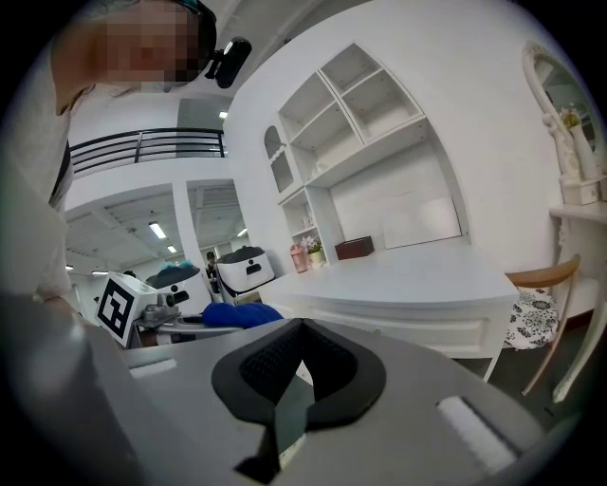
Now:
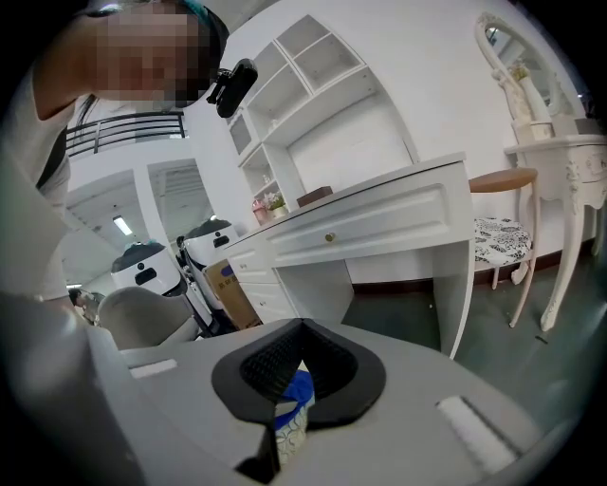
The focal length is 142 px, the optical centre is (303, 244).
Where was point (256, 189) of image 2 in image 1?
[295, 230]
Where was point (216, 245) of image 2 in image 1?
[249, 272]
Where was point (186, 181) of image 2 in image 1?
[223, 197]
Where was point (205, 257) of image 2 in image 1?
[237, 283]
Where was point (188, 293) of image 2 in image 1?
hidden
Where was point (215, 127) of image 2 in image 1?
[256, 156]
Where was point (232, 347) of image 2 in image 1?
on the gripper
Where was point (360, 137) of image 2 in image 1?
[407, 188]
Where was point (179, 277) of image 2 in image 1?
[211, 302]
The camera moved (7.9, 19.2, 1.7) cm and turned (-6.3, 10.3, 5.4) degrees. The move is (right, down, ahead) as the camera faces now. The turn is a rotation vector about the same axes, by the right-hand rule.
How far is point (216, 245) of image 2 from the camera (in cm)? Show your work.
In image 1: (249, 272)
Lens distortion: too large to triangulate
Estimated depth ≈ 125.7 cm
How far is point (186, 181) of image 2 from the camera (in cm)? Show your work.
In image 1: (223, 197)
Lens distortion: too large to triangulate
Estimated depth ≈ 239.1 cm
